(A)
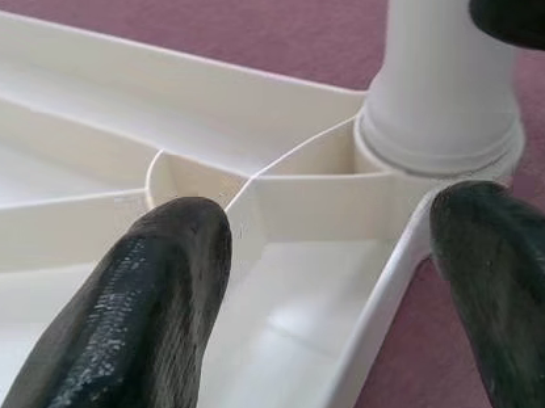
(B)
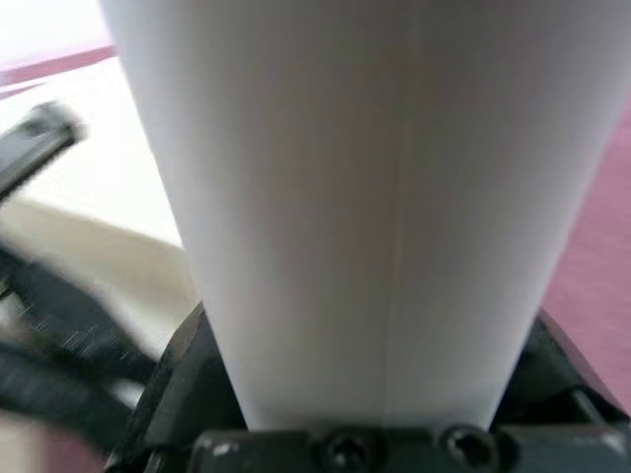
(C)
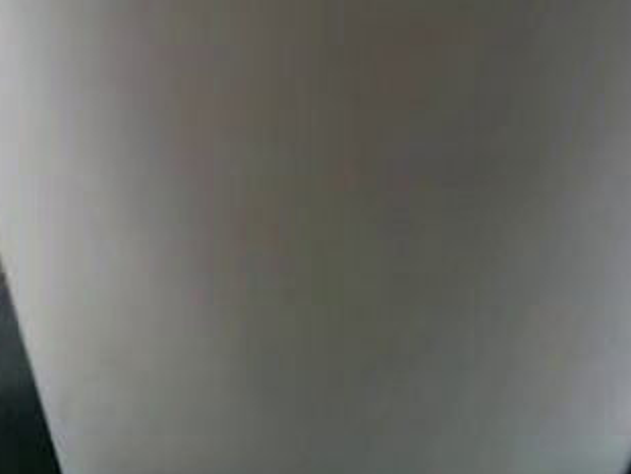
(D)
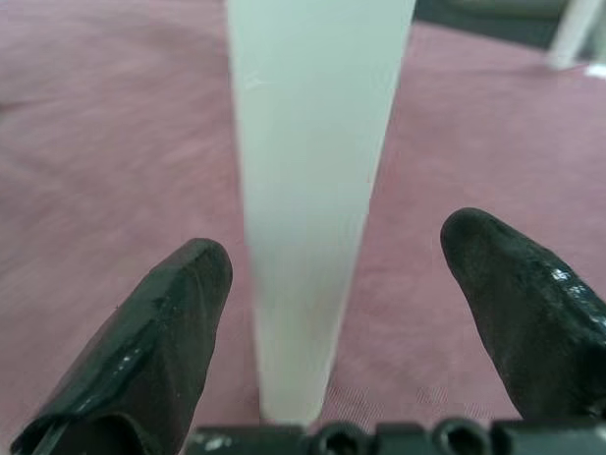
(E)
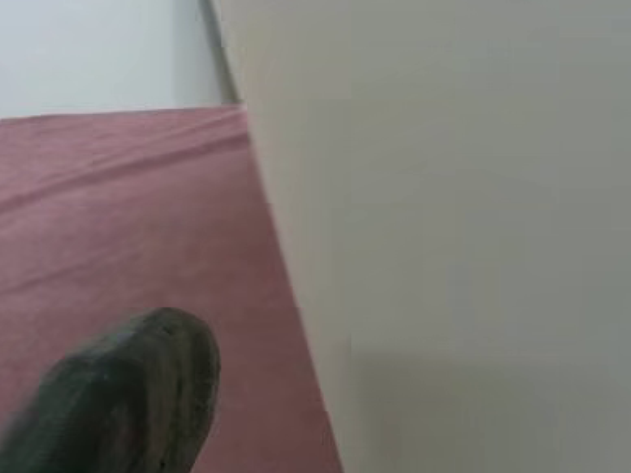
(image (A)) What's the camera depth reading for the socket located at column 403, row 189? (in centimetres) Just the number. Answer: 17.6
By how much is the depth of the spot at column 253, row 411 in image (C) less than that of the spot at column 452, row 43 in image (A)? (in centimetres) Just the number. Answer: 8.2
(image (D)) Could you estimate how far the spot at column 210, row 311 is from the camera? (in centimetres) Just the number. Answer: 8.9
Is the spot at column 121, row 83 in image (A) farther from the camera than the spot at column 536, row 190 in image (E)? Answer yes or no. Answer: yes
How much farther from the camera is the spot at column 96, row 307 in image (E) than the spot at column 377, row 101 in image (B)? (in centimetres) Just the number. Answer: 33.0
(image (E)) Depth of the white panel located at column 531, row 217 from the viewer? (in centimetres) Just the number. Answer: 4.9
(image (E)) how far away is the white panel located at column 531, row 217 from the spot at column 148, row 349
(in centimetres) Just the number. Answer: 4.9
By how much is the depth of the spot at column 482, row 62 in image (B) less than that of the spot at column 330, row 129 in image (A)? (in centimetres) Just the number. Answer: 15.9
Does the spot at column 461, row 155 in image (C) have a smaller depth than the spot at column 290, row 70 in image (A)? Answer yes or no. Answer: yes
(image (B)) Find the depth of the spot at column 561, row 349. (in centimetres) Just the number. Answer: 6.7
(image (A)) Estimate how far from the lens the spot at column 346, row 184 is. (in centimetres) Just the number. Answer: 17.8
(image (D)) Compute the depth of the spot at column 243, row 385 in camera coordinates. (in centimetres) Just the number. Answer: 15.4
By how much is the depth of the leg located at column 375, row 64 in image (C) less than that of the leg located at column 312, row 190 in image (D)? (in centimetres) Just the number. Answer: 3.9
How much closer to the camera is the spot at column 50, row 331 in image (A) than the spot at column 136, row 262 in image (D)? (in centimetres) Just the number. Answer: 14.2
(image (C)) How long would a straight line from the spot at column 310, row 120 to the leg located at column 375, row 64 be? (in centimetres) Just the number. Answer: 0.5
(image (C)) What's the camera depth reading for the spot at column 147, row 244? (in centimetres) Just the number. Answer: 5.4
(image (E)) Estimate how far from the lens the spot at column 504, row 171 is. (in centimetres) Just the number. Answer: 4.8
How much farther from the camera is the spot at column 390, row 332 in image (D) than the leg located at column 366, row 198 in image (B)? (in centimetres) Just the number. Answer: 14.0
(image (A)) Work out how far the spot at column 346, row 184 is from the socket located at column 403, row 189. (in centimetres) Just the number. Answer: 1.9
